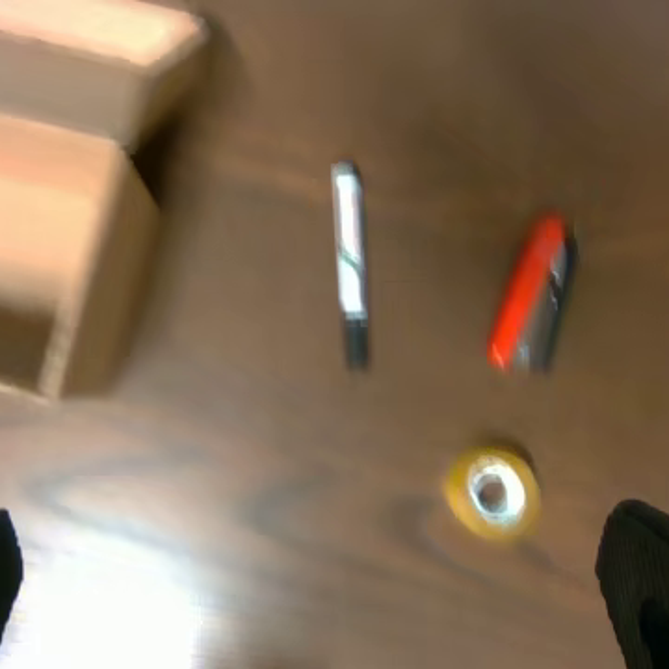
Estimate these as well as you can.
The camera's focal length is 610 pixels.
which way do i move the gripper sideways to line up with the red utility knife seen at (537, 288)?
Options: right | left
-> right
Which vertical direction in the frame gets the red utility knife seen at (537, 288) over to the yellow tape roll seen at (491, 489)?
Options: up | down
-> down
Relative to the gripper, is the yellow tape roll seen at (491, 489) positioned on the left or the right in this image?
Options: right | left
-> right
